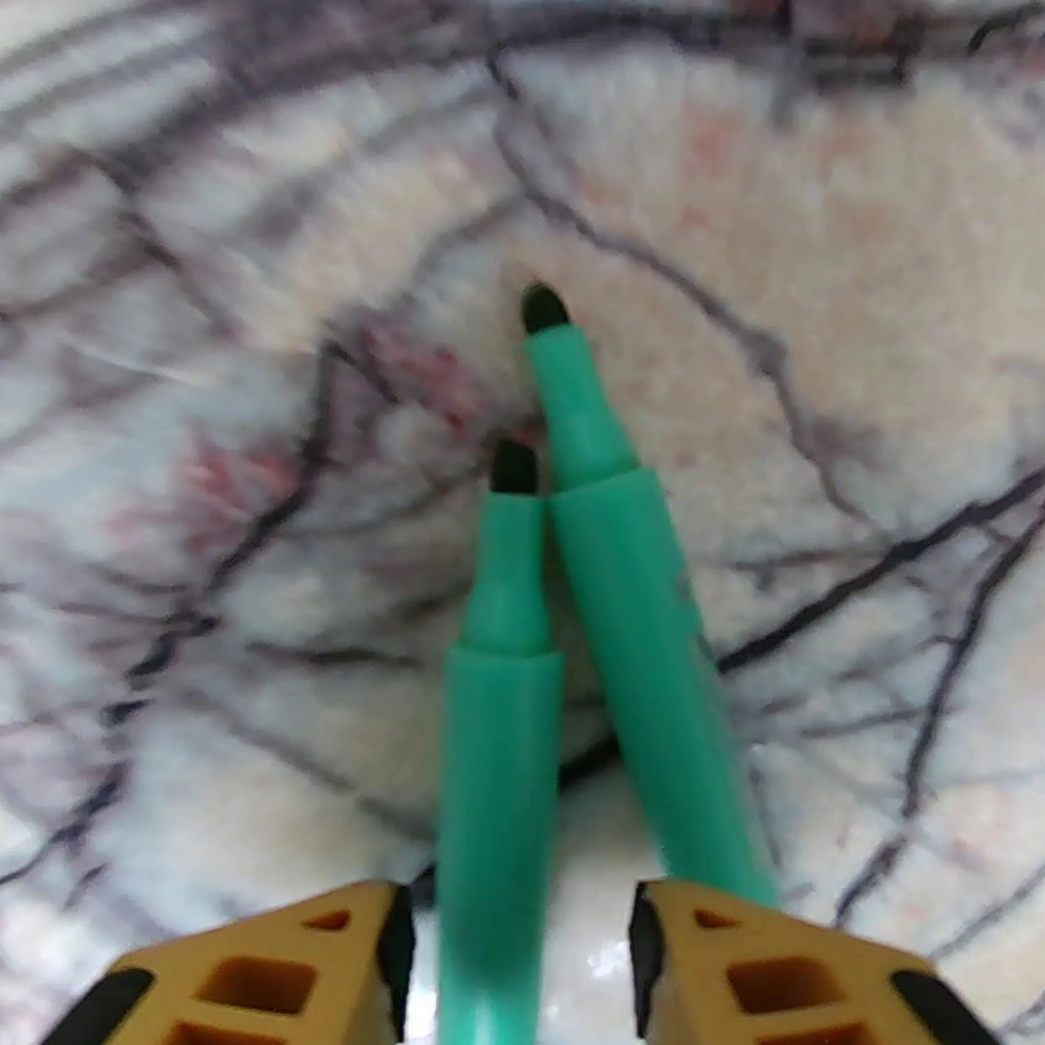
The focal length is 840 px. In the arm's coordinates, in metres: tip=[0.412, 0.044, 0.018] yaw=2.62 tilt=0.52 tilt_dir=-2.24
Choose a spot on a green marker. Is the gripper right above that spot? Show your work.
Green marker: pixel (609, 507)
Going straight down, the gripper lands at: (542, 834)
Gap right in the image: about 0.009 m
Gap up in the image: about 0.041 m
Image right, in the arm's axes = (cos(yaw), sin(yaw)) = (cos(2.62), sin(2.62)) = (-0.867, 0.498)
Image up, in the arm's axes = (-sin(yaw), cos(yaw)) = (-0.498, -0.867)
Move = gap right * image right + gap up * image up = 0.009 * (-0.867, 0.498) + 0.041 * (-0.498, -0.867) = (-0.028, -0.031) m
Target = tip + move = (0.412, 0.044) + (-0.028, -0.031) = (0.384, 0.013) m
Length of the move = sqrt((-0.028)^2 + (-0.031)^2) = 0.042 m
Lined up (within 0.02 m)? 0.042 >= 0.02, so no
